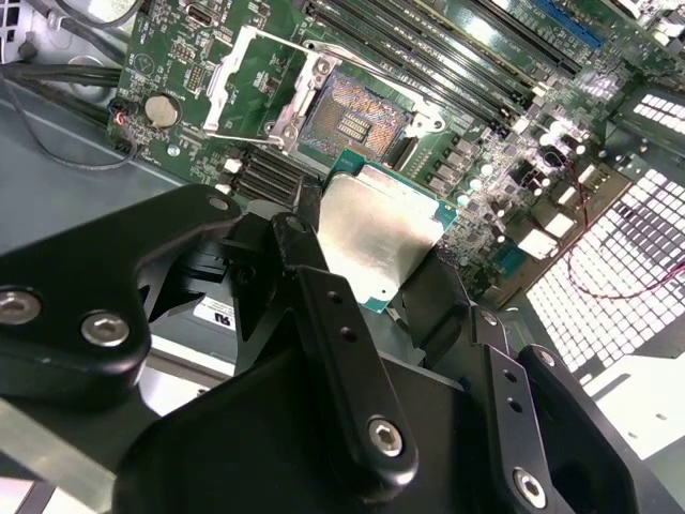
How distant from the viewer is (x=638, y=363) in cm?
20.3

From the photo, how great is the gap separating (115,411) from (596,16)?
257 millimetres

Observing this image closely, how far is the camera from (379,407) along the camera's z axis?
67mm

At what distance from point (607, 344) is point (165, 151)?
0.982 feet

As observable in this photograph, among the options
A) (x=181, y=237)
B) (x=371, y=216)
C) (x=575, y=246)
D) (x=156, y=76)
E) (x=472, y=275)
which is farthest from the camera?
(x=472, y=275)

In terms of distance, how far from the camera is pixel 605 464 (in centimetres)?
8.7

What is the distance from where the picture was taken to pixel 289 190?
302 millimetres

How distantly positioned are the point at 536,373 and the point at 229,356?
0.134 metres

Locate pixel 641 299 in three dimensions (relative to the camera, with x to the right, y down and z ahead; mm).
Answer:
(162, 24, 225)

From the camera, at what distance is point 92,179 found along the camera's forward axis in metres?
0.251

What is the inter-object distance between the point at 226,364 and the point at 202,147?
16.2 centimetres

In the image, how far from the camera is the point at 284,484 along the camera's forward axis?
2.31 inches

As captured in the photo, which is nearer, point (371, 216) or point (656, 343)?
point (371, 216)

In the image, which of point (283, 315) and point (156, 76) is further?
point (156, 76)

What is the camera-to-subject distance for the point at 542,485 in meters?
0.070

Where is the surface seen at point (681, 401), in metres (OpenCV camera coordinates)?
(0.379, 0.163, 0.466)

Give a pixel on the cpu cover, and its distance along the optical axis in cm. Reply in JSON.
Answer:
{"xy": [250, 79], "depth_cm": 26.3}

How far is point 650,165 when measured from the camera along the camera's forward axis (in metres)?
0.255
